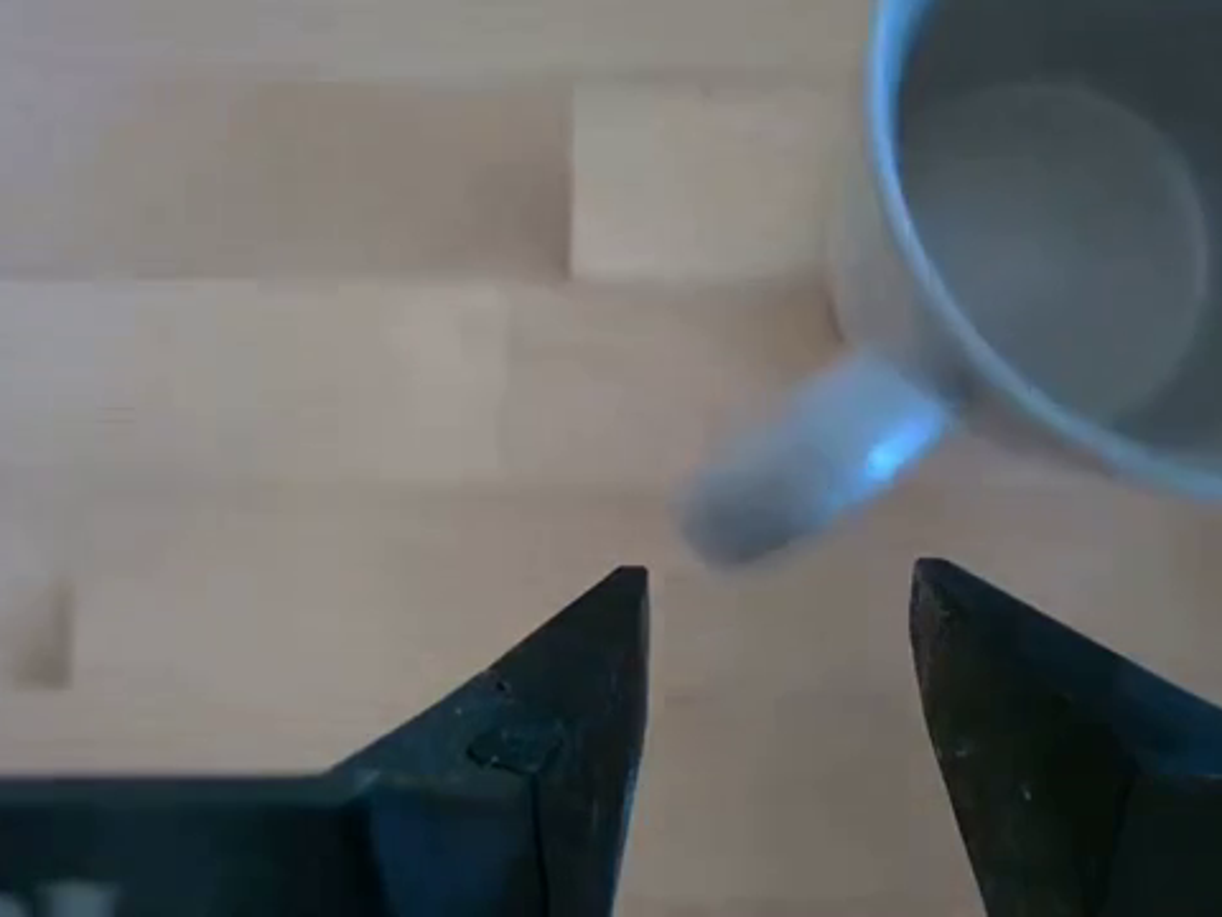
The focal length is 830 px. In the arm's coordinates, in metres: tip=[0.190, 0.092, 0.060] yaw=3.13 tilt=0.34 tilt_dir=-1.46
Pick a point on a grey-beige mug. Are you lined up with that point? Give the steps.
Grey-beige mug: pixel (1164, 243)
Spot straight below the gripper: (767, 538)
Error right in the picture ~ 0.087 m
Error up in the picture ~ 0.066 m
Picture right, in the arm's axes = (cos(yaw), sin(yaw)) = (cos(3.13), sin(3.13)) = (-1.000, 0.012)
Picture up, in the arm's axes = (-sin(yaw), cos(yaw)) = (-0.012, -1.000)
Move = error right * picture right + error up * picture up = 0.087 * (-1.000, 0.012) + 0.066 * (-0.012, -1.000) = (-0.088, -0.065) m
Goal = tip + move = (0.190, 0.092) + (-0.088, -0.065) = (0.102, 0.027) m
Length of the move = sqrt((-0.088)**2 + (-0.065)**2) = 0.109 m
Lined up (within 0.02 m)? 0.109 >= 0.02, so no
